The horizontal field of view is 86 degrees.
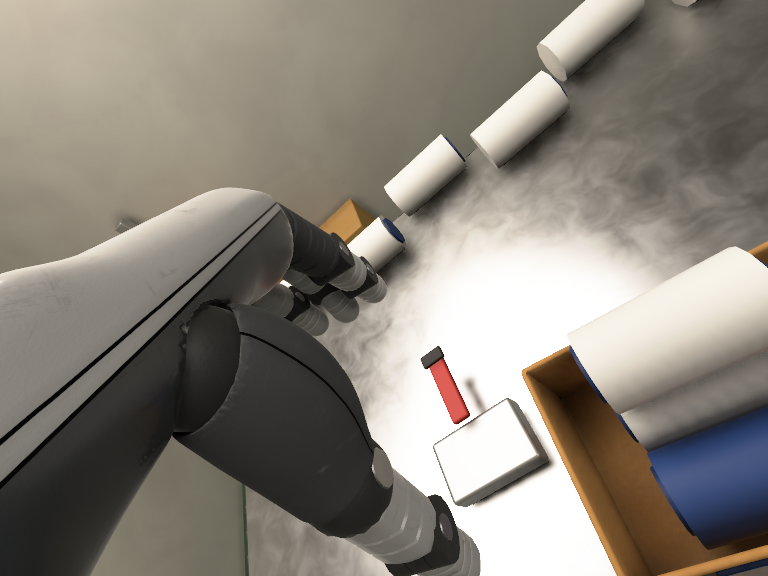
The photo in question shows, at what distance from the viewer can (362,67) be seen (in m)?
1.63

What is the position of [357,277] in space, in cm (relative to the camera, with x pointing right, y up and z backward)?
(-1.6, 0.6, -24.5)

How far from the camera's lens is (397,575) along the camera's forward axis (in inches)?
6.18

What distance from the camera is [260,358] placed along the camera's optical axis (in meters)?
0.10

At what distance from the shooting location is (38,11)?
126.8cm

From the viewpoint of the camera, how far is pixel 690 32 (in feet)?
2.25

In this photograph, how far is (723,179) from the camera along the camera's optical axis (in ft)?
1.82

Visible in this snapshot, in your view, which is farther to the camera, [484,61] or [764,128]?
[484,61]

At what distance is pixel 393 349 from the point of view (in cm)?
79.6

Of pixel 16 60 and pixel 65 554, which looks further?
pixel 16 60

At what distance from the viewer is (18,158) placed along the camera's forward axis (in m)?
1.52

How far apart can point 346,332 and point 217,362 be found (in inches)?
32.06

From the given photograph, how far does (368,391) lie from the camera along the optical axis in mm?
790

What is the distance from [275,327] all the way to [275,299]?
0.501 feet

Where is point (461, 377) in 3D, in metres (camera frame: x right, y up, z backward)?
(0.126, -0.146, -0.676)

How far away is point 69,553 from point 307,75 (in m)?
1.77

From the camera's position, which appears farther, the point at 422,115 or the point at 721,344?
the point at 422,115

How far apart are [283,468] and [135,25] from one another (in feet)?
5.67

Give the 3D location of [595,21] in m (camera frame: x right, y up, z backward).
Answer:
(0.375, 0.473, -0.736)

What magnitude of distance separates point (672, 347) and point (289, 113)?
5.380 ft

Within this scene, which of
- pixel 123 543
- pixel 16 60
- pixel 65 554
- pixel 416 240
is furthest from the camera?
pixel 123 543

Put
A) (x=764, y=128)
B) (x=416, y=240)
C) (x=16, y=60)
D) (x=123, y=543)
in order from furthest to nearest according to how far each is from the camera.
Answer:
(x=123, y=543) > (x=16, y=60) > (x=416, y=240) > (x=764, y=128)
